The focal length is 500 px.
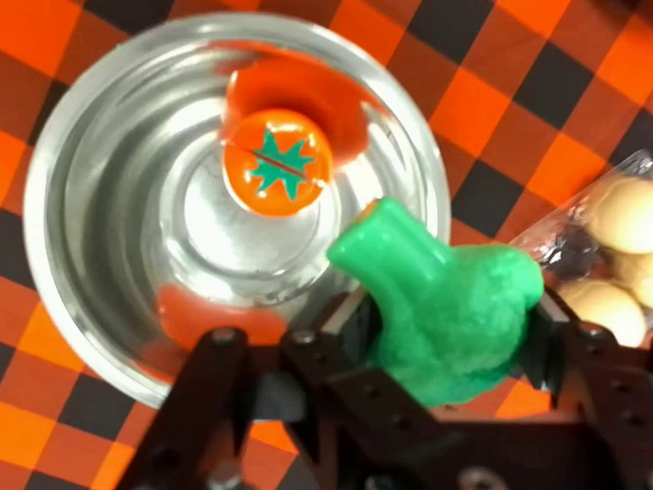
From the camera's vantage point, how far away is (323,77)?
22.9cm

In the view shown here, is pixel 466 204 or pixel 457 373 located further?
pixel 466 204

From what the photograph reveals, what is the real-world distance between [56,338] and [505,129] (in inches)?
12.49

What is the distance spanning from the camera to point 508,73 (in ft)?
1.00

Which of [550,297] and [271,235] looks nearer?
[550,297]

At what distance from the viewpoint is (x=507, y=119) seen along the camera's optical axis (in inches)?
12.29

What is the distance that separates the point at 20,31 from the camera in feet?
0.90

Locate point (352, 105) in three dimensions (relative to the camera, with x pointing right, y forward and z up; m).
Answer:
(0.013, 0.239, 0.067)

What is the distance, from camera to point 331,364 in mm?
113

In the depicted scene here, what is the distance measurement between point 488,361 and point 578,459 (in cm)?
5.0

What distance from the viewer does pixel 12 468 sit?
0.35 metres

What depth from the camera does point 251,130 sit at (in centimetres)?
23.8

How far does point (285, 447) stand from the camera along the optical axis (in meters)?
0.12

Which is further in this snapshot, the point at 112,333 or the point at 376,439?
the point at 112,333

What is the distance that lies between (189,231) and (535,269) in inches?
8.14

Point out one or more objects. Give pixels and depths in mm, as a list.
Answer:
- toy tomato [276,167]: 244 mm
- bowl [107,224]: 257 mm
- toy broccoli [460,309]: 134 mm

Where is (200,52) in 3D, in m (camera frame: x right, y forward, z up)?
(-0.054, 0.219, 0.083)
